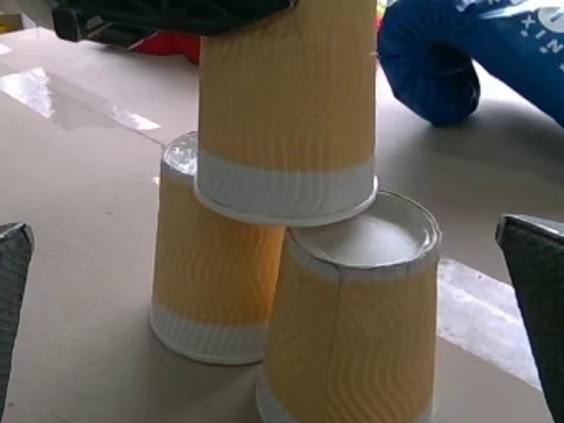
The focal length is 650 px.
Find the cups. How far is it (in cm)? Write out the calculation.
Location: (350, 333)
Opposite edges: (271, 332), (435, 338)
Apparent span = sqrt((435 - 271)^2 + (338 - 332)^2) = 164 px
Actual span: about 5.8 cm
Depth = focal length * actual span / apparent span = 650 * 5.8 / 164 = 23.0 cm
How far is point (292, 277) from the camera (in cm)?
23.0
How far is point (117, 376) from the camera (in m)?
0.28
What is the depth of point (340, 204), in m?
0.23
